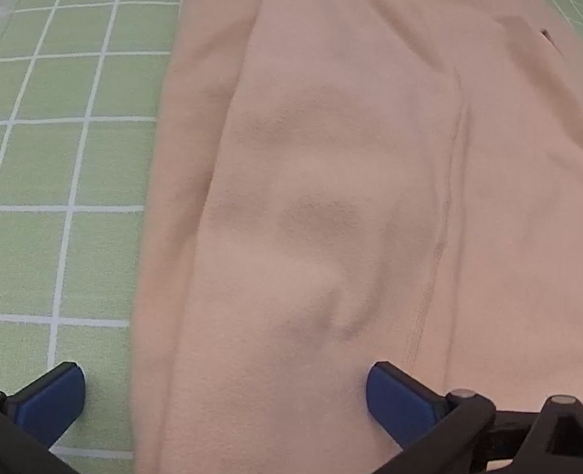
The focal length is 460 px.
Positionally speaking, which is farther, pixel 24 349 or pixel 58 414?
pixel 24 349

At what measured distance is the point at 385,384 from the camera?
0.131 meters

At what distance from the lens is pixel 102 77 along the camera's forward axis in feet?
0.668

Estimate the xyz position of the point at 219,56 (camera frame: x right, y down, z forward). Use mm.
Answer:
(-31, -84, 203)

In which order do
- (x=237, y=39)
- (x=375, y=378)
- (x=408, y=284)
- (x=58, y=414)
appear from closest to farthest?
(x=58, y=414)
(x=375, y=378)
(x=408, y=284)
(x=237, y=39)

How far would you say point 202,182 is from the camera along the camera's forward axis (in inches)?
6.86

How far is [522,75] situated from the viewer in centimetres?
27.5

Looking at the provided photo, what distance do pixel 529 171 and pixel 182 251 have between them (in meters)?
0.187

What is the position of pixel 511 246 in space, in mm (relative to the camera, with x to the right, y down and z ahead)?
(103, 4, 200)

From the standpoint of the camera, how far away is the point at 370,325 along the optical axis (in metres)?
0.159

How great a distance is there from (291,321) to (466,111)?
0.529 ft

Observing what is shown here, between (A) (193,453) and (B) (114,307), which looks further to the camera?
(B) (114,307)

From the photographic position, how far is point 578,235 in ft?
0.722

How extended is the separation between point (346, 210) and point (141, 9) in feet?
0.566

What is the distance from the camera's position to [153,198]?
171mm

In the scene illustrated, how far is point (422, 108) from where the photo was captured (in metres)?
0.218

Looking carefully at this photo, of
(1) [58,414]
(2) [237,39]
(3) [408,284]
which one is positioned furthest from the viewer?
(2) [237,39]

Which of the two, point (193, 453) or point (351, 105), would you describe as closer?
point (193, 453)

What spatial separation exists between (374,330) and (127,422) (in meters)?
0.091

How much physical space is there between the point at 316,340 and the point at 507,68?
0.239 metres

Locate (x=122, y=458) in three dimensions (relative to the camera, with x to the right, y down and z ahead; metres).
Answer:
(-0.054, 0.074, 0.134)

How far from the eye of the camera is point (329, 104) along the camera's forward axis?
0.597ft

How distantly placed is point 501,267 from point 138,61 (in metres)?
0.198
